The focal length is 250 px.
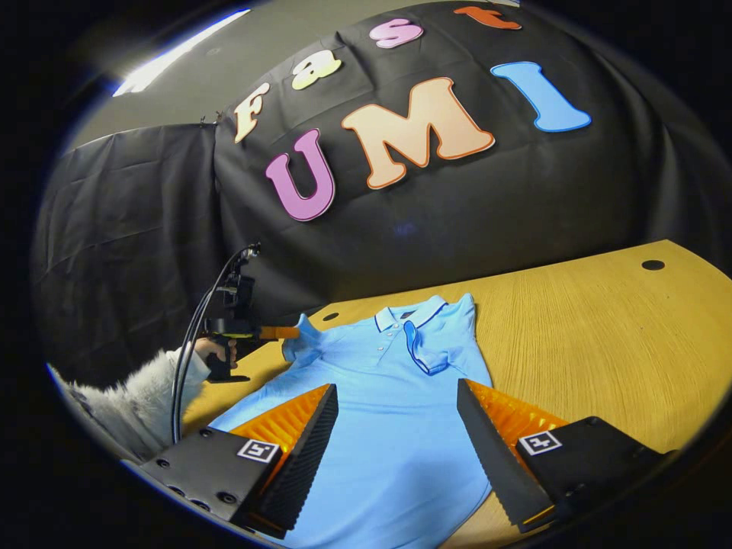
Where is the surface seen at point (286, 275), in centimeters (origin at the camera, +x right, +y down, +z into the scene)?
(-32.2, 0.4, 94.2)

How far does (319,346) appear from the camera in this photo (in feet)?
1.692

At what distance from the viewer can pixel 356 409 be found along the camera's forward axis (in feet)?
0.905

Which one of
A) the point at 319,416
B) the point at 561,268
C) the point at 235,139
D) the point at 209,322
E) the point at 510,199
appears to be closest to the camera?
the point at 319,416

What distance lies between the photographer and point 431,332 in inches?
15.72

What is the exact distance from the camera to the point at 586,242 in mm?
399

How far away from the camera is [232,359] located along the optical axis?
0.354 m

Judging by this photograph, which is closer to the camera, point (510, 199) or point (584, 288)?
point (584, 288)

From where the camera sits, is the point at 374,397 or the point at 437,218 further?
the point at 437,218

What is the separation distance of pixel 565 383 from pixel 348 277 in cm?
70.8

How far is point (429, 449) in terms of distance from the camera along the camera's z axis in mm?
170

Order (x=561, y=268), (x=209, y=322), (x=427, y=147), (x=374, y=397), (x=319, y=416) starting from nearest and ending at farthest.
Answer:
1. (x=319, y=416)
2. (x=374, y=397)
3. (x=209, y=322)
4. (x=561, y=268)
5. (x=427, y=147)

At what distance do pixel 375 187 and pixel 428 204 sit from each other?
0.529 feet

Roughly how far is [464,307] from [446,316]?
0.131 ft

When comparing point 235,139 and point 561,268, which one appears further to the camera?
point 235,139

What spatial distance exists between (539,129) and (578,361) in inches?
22.30

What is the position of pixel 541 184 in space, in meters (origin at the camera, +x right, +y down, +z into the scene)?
(0.399, -0.245, 0.417)

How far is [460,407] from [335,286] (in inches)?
29.56

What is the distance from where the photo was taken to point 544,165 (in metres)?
0.392

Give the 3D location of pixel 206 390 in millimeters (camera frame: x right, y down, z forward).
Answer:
(-430, 328, 456)

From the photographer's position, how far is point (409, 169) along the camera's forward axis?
22.63 inches

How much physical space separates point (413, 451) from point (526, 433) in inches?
6.64

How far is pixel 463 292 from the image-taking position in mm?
541
